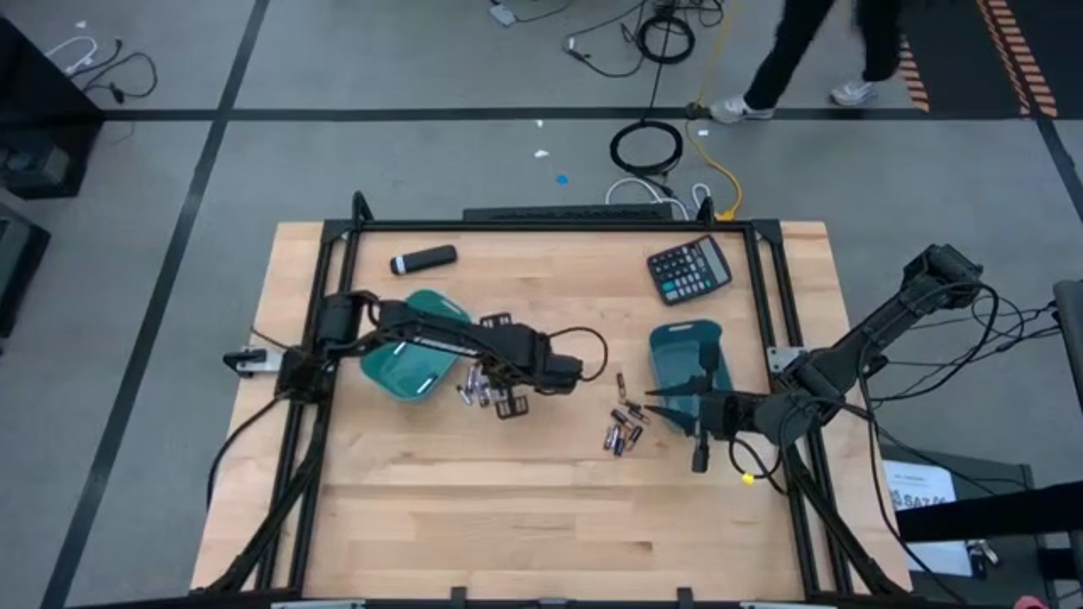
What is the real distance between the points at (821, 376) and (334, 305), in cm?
65.7
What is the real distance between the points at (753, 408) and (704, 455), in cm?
9.3
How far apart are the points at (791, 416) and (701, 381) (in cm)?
13.9
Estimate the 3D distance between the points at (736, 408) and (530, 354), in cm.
29.2
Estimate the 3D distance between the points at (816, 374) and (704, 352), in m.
0.146
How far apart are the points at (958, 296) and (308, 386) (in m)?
0.972
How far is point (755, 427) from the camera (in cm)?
73.6
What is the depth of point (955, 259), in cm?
73.8
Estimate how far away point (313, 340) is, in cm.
70.1
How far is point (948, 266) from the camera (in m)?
0.739
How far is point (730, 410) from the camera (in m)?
0.711
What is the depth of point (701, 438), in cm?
75.9
